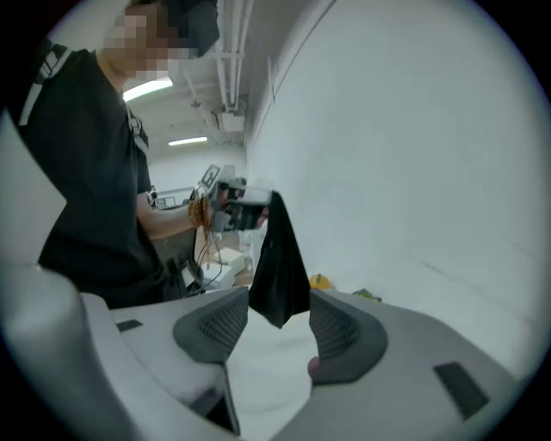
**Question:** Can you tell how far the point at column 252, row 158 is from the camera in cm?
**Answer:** 284.4 centimetres

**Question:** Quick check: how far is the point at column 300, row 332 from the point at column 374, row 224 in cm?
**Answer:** 44.1 centimetres

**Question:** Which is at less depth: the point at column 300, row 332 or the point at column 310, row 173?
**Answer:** the point at column 300, row 332

